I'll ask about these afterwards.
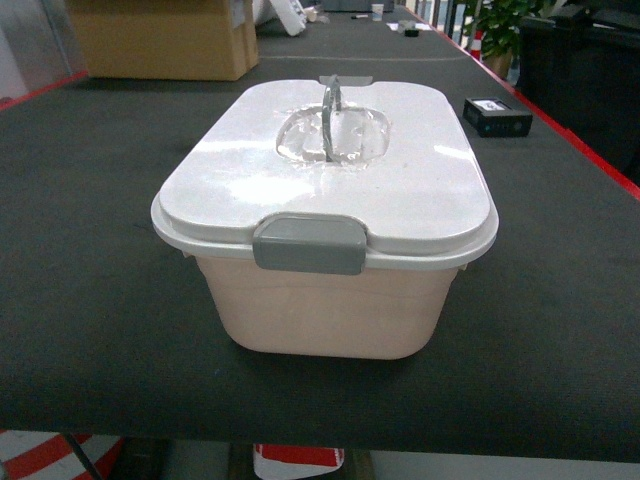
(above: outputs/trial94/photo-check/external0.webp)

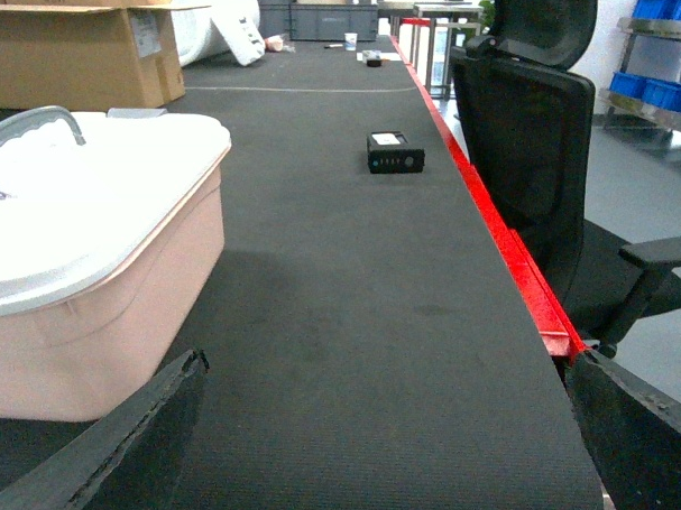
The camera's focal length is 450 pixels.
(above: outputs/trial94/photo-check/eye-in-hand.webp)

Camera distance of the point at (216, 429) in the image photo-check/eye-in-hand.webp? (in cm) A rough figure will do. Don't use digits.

thirty-four centimetres

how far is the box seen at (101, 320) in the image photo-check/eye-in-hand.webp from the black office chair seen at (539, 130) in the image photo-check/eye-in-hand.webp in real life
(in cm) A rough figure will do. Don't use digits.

eighty-eight centimetres

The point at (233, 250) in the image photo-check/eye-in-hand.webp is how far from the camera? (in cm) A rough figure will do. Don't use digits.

fifty-seven centimetres

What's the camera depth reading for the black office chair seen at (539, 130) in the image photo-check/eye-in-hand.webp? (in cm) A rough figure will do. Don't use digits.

ninety centimetres

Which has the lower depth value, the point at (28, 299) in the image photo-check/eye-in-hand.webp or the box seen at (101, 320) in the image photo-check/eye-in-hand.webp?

the point at (28, 299) in the image photo-check/eye-in-hand.webp

